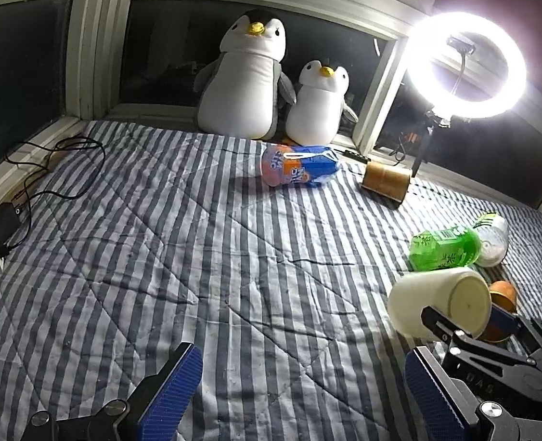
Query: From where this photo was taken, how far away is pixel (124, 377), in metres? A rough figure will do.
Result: Approximately 0.20 m.
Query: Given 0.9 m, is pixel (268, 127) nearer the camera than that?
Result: yes
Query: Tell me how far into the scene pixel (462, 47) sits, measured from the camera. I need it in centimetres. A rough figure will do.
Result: About 50 cm from the camera.
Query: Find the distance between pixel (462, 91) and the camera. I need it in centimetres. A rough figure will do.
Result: Approximately 56 cm.
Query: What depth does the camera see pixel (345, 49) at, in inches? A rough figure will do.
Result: Around 25 in.
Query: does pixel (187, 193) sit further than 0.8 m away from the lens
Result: no
